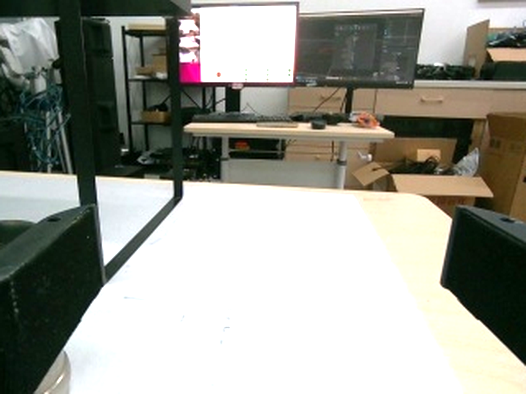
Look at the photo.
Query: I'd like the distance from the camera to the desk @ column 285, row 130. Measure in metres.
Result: About 1.34 meters.
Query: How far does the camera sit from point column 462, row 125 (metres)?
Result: About 2.37 meters from the camera.
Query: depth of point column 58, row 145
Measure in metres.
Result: Approximately 2.23 meters.
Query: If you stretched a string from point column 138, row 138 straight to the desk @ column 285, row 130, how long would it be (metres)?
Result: About 2.39 meters apart.
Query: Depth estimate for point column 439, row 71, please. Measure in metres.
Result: Its depth is about 2.44 meters.
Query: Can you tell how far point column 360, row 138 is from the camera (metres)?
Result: Estimated at 1.32 meters.
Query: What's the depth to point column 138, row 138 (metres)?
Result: Approximately 3.34 meters.
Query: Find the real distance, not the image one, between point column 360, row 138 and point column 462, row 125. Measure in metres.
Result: Estimated: 1.41 meters.
